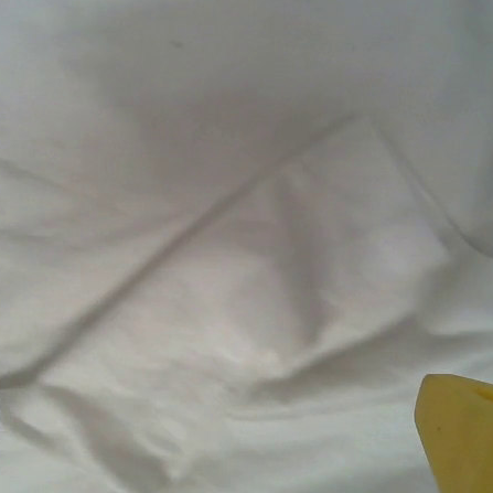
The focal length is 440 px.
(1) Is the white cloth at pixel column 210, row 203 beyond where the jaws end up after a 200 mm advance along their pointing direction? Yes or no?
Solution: no
